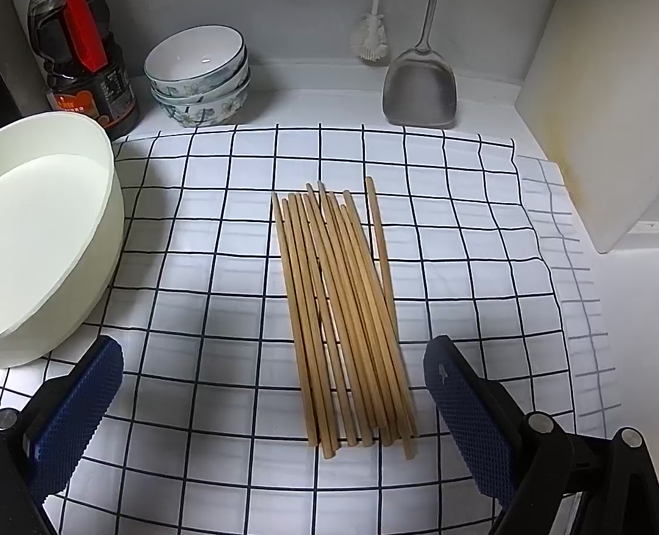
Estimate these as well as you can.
The picture puts point (478, 205) at a depth of 39 cm.
The picture puts point (29, 29) at a depth of 24 cm.
The picture puts point (204, 524) at a depth of 21 cm.
The picture puts point (132, 372) at a depth of 26 cm.
The picture puts point (69, 459) at a depth of 7 cm.
The picture puts point (384, 521) at a depth of 23 cm.
